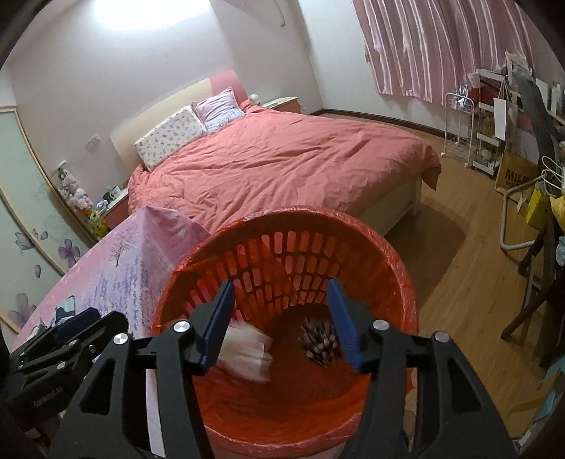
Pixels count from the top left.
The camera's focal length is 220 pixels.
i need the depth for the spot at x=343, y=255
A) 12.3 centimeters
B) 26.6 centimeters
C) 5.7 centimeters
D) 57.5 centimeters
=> B
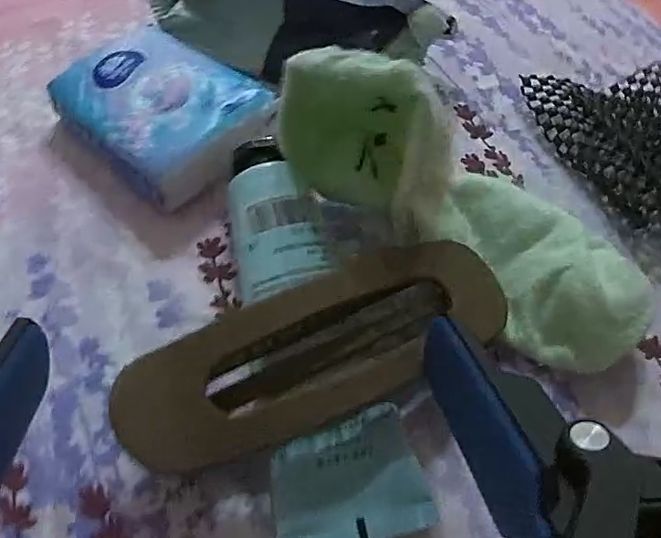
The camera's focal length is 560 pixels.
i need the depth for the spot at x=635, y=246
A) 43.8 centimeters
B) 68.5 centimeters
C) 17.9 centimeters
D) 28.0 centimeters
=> C
